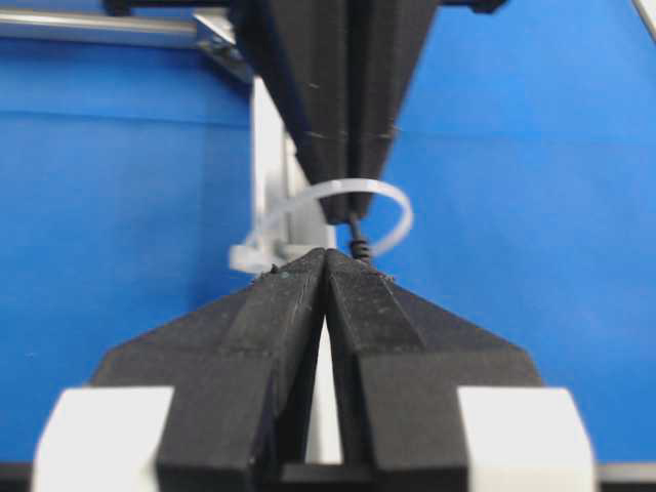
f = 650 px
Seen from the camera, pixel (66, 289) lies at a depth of 9.4 in.
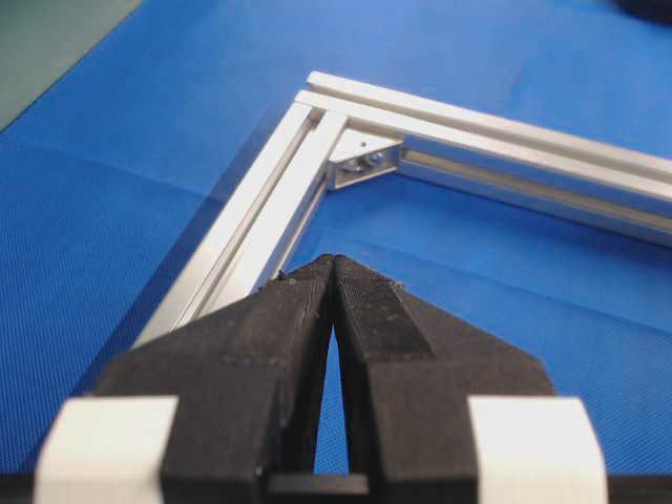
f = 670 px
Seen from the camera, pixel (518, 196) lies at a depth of 11.1 in.
